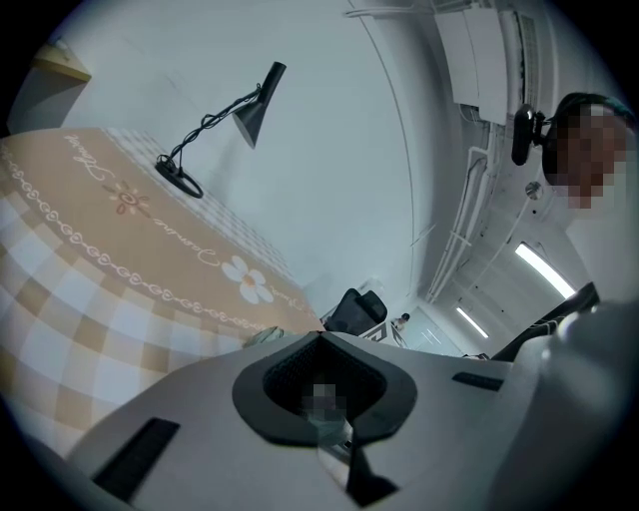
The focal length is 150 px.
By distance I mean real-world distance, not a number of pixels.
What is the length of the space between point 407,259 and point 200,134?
236.0 centimetres

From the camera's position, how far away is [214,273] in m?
0.29

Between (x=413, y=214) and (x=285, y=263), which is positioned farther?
(x=413, y=214)

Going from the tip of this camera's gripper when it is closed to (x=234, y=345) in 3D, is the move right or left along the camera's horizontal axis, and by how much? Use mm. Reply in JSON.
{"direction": "left", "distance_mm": 142}

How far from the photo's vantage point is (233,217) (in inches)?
26.29

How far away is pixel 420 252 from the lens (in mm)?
1975

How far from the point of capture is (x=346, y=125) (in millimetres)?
708

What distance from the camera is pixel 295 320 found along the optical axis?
0.44 meters

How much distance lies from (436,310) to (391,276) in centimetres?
219.9

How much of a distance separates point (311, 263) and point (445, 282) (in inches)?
101.50

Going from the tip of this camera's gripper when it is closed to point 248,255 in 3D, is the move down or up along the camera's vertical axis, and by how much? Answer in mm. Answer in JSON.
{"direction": "up", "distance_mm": 50}

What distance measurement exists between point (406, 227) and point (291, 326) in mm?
1586

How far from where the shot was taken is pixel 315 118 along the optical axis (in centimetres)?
63.1

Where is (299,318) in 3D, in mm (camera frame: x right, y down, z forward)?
(-66, 217, 477)

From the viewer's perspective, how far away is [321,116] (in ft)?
2.08

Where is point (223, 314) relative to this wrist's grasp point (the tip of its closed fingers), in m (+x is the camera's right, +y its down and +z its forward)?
(-0.176, 0.054, 0.119)

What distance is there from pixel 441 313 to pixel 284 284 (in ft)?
12.89

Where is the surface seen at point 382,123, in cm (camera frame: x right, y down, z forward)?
(41.8, -85.8, 76.4)

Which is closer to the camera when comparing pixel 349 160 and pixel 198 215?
pixel 198 215

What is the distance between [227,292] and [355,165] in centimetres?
98.4

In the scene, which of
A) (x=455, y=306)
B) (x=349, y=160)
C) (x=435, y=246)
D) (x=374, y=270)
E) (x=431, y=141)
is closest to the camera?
(x=349, y=160)

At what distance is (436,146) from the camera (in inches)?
40.68

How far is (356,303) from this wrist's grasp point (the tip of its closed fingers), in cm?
116.7

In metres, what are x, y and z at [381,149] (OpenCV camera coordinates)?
(0.434, -0.725, 0.878)

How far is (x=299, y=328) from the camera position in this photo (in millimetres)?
421

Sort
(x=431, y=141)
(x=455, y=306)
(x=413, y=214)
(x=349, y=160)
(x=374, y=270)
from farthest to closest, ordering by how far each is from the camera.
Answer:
(x=455, y=306) > (x=374, y=270) > (x=413, y=214) > (x=431, y=141) > (x=349, y=160)
